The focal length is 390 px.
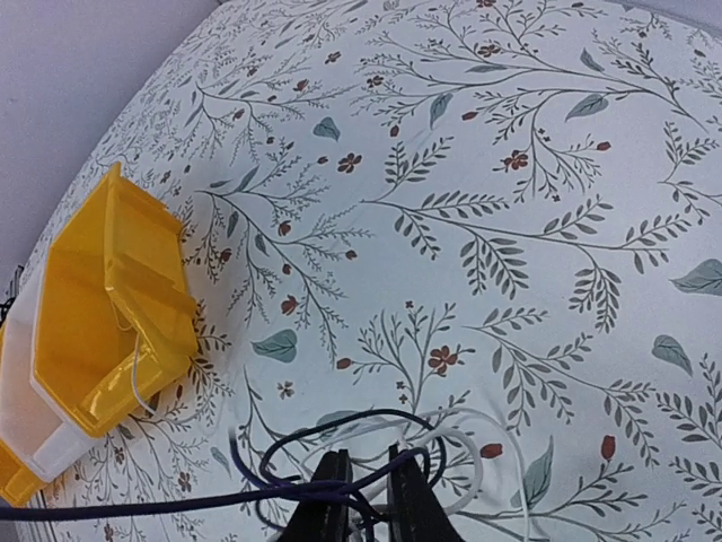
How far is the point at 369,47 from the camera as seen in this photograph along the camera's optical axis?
299mm

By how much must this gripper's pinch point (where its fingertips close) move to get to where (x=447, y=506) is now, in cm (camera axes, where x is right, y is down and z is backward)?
(3.5, 5.0, -4.8)

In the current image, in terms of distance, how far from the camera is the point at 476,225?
0.190 meters

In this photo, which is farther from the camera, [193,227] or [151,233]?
[193,227]

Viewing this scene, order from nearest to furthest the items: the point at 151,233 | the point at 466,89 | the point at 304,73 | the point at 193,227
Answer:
the point at 466,89 → the point at 151,233 → the point at 193,227 → the point at 304,73

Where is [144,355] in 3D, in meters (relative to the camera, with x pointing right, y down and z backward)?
(-0.129, 0.051, -0.199)

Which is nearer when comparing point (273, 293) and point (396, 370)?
point (396, 370)

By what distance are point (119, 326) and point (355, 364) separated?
0.234 metres

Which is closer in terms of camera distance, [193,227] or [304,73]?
[193,227]

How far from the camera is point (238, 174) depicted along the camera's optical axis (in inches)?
11.84

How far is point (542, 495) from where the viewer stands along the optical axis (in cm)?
12.7

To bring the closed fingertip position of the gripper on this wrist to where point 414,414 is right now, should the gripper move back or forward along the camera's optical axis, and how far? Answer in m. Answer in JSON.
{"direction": "forward", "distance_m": 0.072}

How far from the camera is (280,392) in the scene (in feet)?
0.659

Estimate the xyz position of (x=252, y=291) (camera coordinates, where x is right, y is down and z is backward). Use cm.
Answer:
(-7.1, 1.5, -24.0)

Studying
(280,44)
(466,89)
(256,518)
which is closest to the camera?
(256,518)

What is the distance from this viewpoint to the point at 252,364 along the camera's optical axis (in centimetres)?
21.7

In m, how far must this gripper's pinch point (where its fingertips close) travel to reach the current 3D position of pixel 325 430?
0.094

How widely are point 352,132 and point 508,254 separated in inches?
5.66

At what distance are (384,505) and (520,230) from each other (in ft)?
0.475

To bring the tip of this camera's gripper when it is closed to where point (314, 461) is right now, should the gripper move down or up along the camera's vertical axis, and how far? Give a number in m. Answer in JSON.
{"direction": "down", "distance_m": 0.045}

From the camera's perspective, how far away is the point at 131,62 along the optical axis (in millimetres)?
606

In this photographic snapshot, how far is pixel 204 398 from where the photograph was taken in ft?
0.733

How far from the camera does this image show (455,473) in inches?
5.78

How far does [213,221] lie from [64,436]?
0.214 metres

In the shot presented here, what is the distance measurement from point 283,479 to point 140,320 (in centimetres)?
11.8

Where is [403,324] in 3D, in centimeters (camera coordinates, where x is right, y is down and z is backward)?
(2.0, 2.7, -18.6)

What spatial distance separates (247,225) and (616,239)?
23.3 cm
